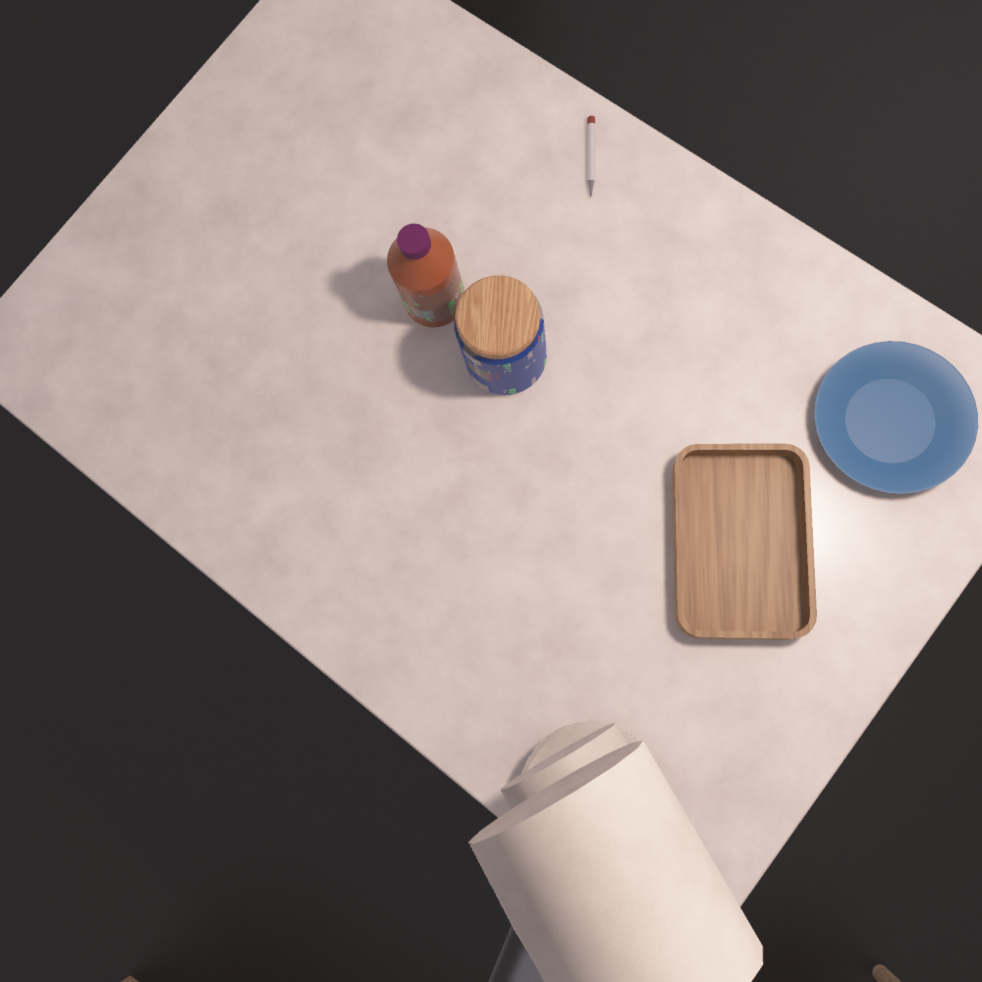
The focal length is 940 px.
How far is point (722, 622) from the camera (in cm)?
90.5
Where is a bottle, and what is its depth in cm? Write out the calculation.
Position in the image: (425, 275)
Endpoints: (396, 286), (456, 262)
Apparent size = √((456 − 396)² + (286 − 262)²) = 65 px
True size ≈ 6.2 cm
Distance = focal length × true size / apparent size = 940 × 6.2 / 65 = 89.7 cm
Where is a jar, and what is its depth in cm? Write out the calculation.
Position in the image: (501, 334)
Endpoints: (457, 339), (544, 331)
Apparent size = √((544 − 457)² + (339 − 331)²) = 87 px
True size ≈ 8.2 cm
Distance = focal length × true size / apparent size = 940 × 8.2 / 87 = 88.6 cm
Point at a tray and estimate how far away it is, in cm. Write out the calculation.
Position in the image: (743, 542)
Endpoints: (742, 444), (746, 638)
Apparent size = √((746 − 742)² + (638 − 444)²) = 194 px
True size ≈ 18.7 cm
Distance = focal length × true size / apparent size = 940 × 18.7 / 194 = 90.6 cm
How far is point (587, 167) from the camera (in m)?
1.007
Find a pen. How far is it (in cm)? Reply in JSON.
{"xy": [591, 152], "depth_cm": 100.8}
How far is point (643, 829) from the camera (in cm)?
43.8
